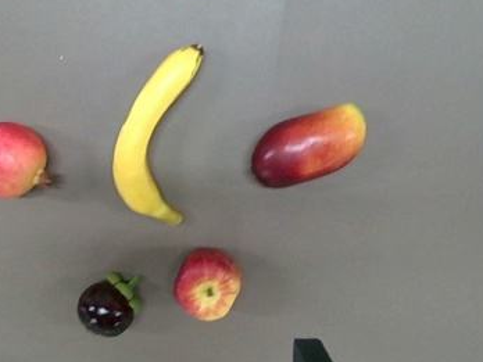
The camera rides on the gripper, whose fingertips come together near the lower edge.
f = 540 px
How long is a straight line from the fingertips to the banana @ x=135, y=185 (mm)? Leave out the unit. 398
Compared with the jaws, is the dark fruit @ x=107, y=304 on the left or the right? left
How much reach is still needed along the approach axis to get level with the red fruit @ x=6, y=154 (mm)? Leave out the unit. 363
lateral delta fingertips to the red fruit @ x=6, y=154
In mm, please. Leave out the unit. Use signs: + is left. 152
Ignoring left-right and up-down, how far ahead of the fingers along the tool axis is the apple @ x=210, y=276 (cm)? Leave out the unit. 36.7
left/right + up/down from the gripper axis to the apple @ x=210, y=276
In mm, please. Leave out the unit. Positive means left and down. [-48, 97]
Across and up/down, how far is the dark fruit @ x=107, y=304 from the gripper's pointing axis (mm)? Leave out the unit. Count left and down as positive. [58, 133]
